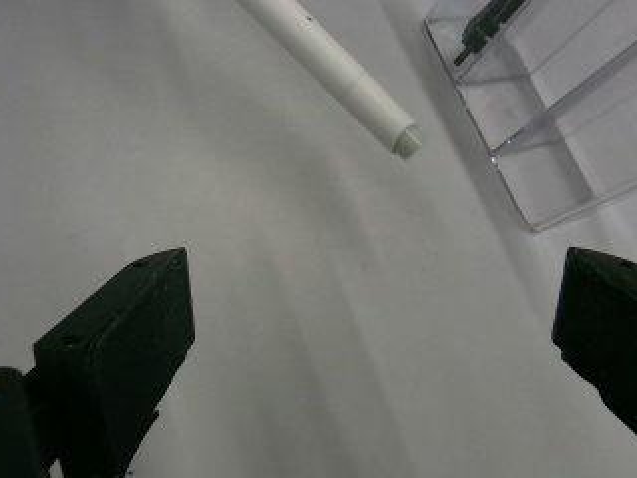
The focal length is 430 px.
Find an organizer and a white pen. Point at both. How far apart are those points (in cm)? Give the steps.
Organizer: pixel (600, 108), depth ≈ 16.0 cm
White pen: pixel (333, 60), depth ≈ 12.9 cm
Offset in the image plane ≈ 9.9 cm
Depth offset = 16.0 - 12.9 = 3.1 cm
Straight-line distance = √(offset in the image plane² + depth offset²) = √(9.9² + 3.1²) = 10.4 cm
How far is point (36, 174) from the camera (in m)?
0.137
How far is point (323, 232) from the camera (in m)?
0.166
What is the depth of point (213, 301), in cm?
14.3
